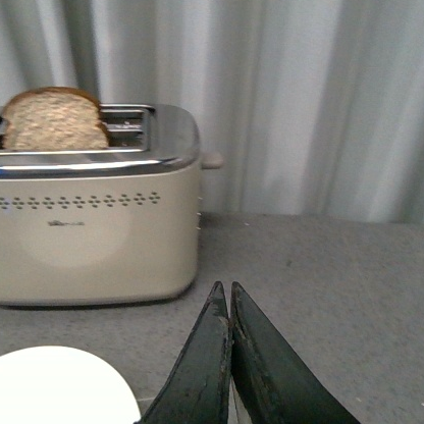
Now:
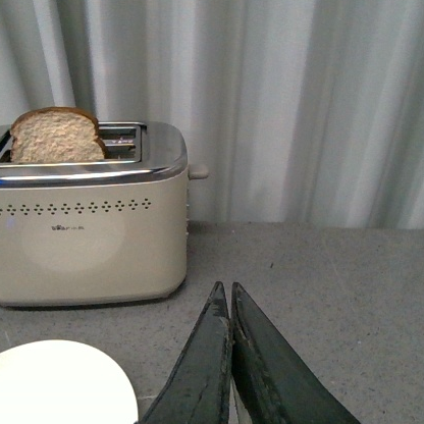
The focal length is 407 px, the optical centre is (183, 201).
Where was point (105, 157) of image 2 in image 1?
[109, 144]
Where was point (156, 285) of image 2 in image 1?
[163, 285]
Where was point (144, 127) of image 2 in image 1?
[152, 111]
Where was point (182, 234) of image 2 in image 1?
[193, 231]
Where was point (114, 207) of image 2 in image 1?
[118, 201]
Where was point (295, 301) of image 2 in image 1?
[314, 304]
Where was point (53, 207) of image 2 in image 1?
[50, 201]
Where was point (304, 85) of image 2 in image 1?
[330, 65]
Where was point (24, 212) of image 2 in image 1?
[18, 206]
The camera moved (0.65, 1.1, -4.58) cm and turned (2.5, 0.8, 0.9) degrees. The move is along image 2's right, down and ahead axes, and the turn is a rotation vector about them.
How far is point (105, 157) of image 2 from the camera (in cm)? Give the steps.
Match in image 1: (109, 144)
Lens distortion: small
Without the rotation = (109, 144) rotated by (-2.5, -0.8, -0.9) degrees = (103, 163)
Shift in y = 163 - 157 = 6 px, too small to triangulate
Depth by eye ≈ 43.4 cm
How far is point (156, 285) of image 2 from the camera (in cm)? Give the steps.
Match in image 1: (163, 285)
Lens distortion: small
Without the rotation = (163, 285) rotated by (-2.5, -0.8, -0.9) degrees = (159, 304)
Shift in y = 304 - 285 = 19 px
Pixels from centre = 304 - 201 = 103 px
Depth = (focal length * move down - pixels from centre * move ahead) / shift = (407 * 1.1 - 103 * (-4.58)) / 19 = (447.7 - (-471.74)) / 19 = 919.44 / 19 = 48.4 cm
